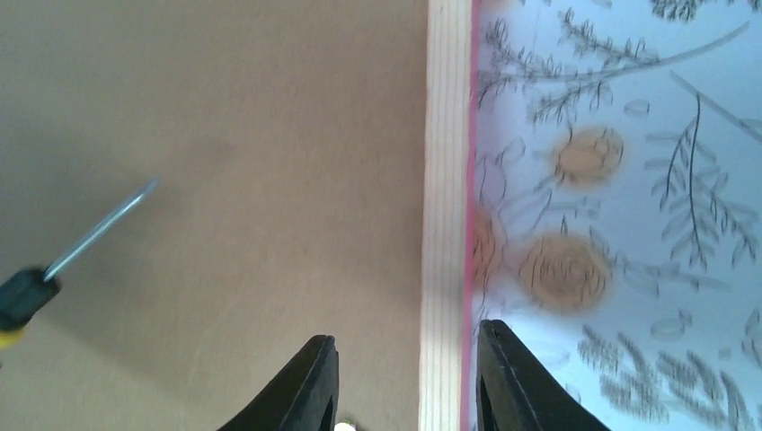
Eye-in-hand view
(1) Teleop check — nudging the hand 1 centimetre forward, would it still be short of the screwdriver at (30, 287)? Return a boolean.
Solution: true
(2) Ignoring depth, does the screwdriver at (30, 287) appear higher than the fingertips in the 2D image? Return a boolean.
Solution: true
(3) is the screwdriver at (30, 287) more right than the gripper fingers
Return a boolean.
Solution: false
